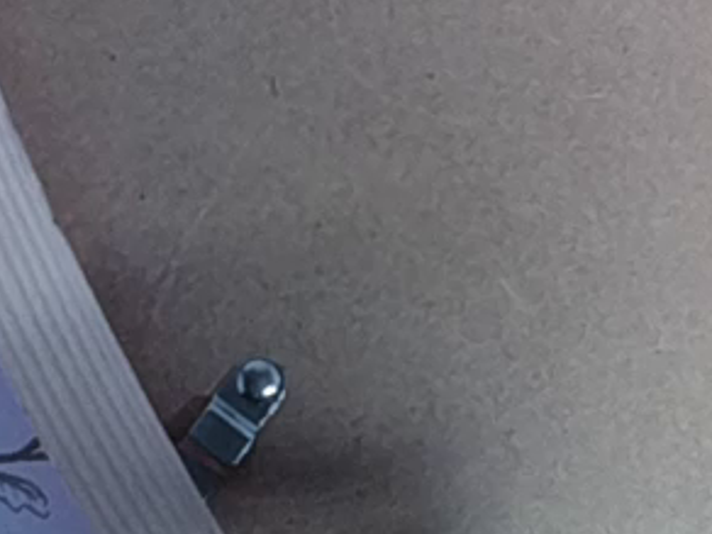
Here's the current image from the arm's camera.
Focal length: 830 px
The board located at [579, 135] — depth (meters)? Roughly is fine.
Roughly 0.14 meters.
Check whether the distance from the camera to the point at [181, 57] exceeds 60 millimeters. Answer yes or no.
yes
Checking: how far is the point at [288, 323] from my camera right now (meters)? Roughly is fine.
About 0.12 meters.
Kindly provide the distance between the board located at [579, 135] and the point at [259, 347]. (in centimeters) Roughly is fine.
Approximately 7 centimeters.
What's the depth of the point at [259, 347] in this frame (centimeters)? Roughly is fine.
The depth is 12 centimeters.
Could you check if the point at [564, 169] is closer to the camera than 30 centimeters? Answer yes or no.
yes
